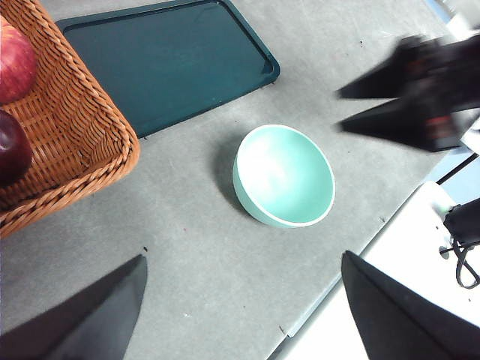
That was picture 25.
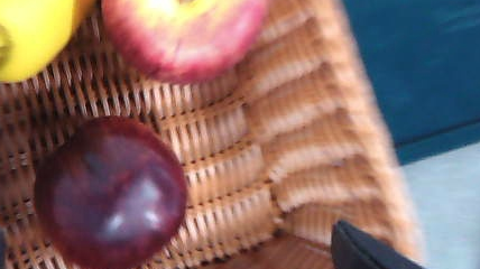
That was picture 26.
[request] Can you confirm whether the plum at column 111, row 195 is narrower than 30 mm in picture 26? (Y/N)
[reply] N
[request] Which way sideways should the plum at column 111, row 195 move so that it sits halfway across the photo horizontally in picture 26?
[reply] right
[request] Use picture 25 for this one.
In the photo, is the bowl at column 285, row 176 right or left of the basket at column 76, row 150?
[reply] right
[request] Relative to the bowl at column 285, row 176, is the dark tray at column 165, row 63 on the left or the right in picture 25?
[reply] left
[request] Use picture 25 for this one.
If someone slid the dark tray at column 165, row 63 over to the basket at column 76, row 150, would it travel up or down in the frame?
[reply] down
